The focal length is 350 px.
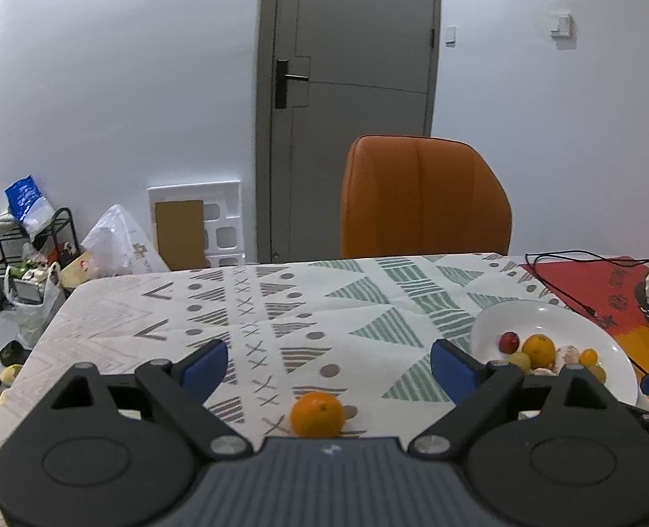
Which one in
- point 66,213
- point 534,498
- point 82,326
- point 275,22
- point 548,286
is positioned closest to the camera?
point 534,498

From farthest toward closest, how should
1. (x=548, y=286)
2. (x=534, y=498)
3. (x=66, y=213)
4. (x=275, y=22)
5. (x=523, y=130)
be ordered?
(x=66, y=213) > (x=275, y=22) > (x=523, y=130) > (x=548, y=286) > (x=534, y=498)

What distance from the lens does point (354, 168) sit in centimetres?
68.9

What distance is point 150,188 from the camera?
1461 millimetres

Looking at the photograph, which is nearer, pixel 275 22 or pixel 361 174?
pixel 361 174

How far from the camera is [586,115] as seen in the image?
2.395 feet

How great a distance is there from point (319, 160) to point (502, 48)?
0.976 m

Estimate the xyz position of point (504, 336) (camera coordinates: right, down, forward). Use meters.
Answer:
(0.193, 0.080, 0.334)

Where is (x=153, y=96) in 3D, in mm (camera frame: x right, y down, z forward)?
(-771, -749, 1297)

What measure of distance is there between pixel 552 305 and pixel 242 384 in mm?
361

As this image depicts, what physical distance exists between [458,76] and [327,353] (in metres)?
1.502

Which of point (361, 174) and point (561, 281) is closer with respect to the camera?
point (561, 281)

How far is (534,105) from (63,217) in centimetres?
210.0

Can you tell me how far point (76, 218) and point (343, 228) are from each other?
1517 millimetres

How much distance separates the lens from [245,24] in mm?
1243

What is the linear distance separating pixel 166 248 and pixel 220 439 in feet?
5.497

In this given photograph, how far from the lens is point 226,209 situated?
62.95 inches

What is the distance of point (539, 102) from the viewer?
2.991ft

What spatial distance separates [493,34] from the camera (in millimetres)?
1040

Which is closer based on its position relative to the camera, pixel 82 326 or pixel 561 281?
pixel 82 326

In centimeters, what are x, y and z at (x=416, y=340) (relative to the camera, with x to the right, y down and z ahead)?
(9.8, 8.3, 35.6)

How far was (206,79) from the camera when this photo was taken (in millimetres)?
1323

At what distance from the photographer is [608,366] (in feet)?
0.910
